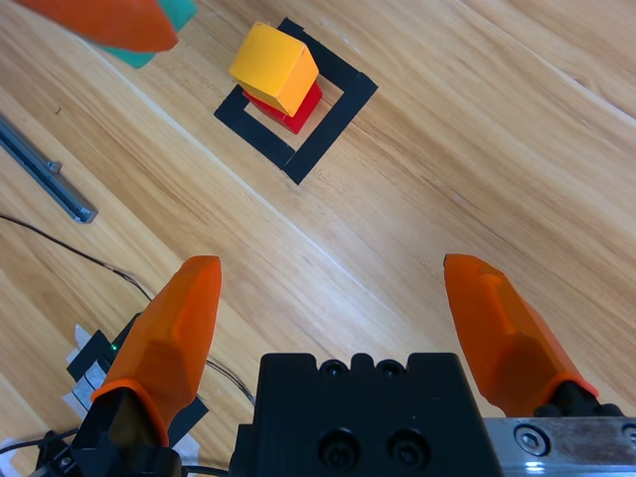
The distance from the camera to the surface at (496,53) is 294 millimetres.
In camera coordinates, the surface at (453,164) has a depth of 301 millimetres.
The surface at (31,214) has a depth from the camera of 387 millimetres.
The distance between the camera and the surface at (450,119) comes out to 302 millimetres.
From the lens, the surface at (578,328) is about 283 millimetres away.
The real-world distance between the surface at (399,97) and the surface at (496,53) is approximately 78 millimetres.
A string stretched from the surface at (453,164) to the surface at (450,119) would measure 35 millimetres.
The estimated depth of the surface at (399,97) from the camera is 310 millimetres.
